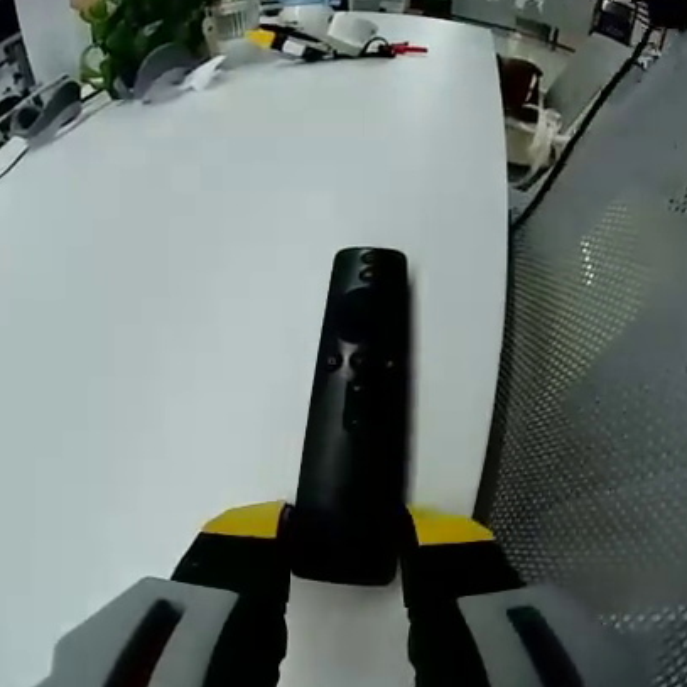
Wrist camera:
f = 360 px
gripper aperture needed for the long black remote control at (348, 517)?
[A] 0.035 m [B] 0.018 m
A
